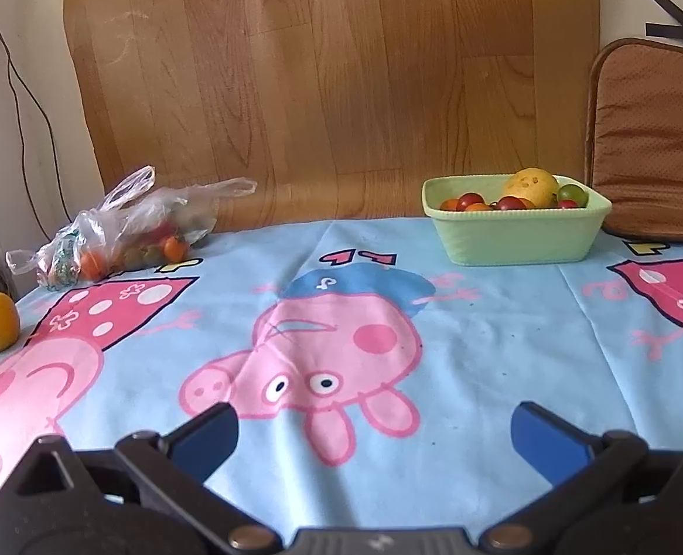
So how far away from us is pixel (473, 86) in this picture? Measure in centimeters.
about 48.4 cm
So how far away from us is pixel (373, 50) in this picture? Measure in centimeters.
about 48.0 cm
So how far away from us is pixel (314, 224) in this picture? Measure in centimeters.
about 54.4 cm
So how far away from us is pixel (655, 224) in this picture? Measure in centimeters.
about 38.9 cm
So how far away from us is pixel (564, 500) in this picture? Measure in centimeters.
about 6.2 cm
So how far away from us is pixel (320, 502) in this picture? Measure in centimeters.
about 17.9 cm
